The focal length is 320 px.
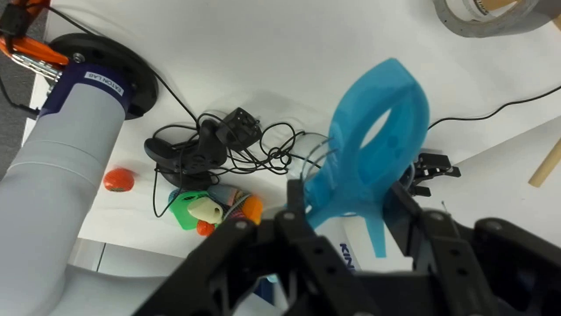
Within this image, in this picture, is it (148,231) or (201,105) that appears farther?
(148,231)

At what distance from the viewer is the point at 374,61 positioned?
49.3cm

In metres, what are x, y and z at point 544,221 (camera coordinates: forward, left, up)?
(0.567, -0.463, -0.111)

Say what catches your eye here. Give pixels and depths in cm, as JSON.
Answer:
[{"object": "peg", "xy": [363, 169], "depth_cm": 15.4}]

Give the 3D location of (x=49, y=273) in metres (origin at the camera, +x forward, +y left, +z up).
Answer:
(0.327, 0.235, -0.116)

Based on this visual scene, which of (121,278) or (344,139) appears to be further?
(121,278)

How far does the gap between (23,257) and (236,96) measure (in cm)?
35.8

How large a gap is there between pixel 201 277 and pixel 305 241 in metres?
0.033

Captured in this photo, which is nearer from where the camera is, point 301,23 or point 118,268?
point 301,23

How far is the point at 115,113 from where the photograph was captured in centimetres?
46.2

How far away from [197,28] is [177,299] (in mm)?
424

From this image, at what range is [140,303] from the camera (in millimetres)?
381

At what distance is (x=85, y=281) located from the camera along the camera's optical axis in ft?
1.219

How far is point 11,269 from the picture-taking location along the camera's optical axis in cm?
30.4

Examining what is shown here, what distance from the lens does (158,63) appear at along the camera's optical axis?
487 millimetres

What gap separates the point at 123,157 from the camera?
2.270ft

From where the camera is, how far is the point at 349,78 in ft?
1.711

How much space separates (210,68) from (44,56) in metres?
0.219
